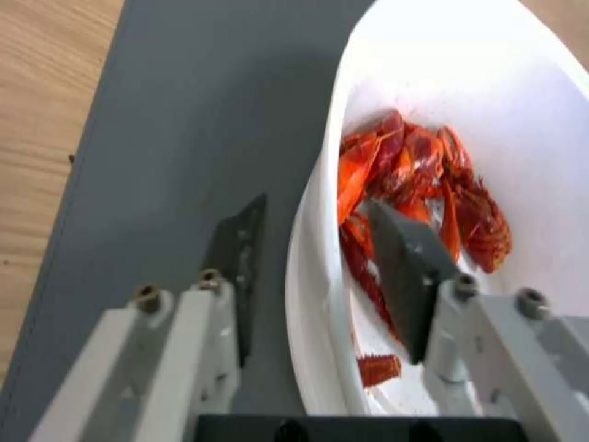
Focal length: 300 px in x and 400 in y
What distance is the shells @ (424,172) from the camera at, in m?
I'd estimate 0.181 metres.
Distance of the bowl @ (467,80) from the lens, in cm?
It's roughly 18.6 centimetres from the lens.
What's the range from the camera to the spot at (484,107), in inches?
Looks like 7.6 inches.
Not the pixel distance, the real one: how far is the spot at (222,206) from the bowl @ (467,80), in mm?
Somewhere around 164 millimetres.
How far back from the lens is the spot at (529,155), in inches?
About 7.7 inches.
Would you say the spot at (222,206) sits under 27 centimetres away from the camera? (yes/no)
Yes.
